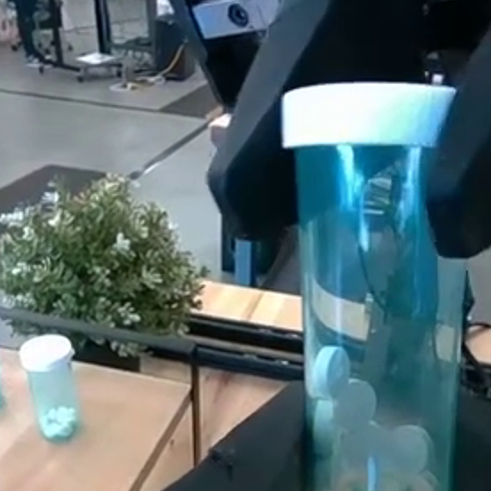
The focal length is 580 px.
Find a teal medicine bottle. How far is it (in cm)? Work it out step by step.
Location: (370, 324)
Opposite edges: (303, 318), (466, 306)
Size in the image = √((466 - 303)² + (318 - 306)²) = 163 px
Actual size ≈ 2.5 cm
Depth = focal length · actual size / size in the image = 580 · 2.5 / 163 = 8.9 cm
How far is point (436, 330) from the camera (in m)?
0.085
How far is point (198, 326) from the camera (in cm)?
68.7
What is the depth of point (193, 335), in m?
0.693
